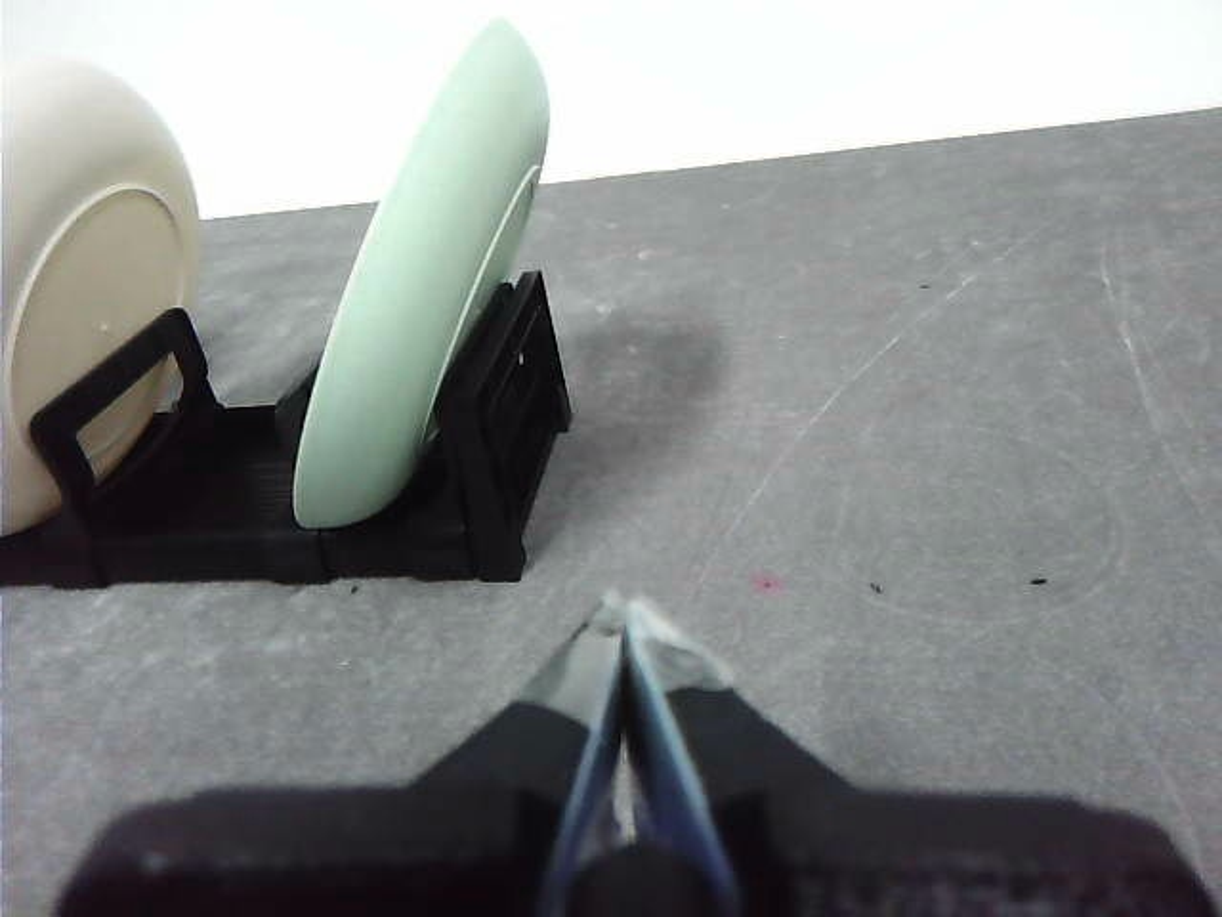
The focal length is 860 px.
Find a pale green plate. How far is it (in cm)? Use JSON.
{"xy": [411, 308], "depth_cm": 24.2}
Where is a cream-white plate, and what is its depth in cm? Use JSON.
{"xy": [86, 268], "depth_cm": 32.7}
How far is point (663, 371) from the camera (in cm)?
44.7
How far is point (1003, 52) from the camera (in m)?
0.670
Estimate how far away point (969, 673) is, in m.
0.262
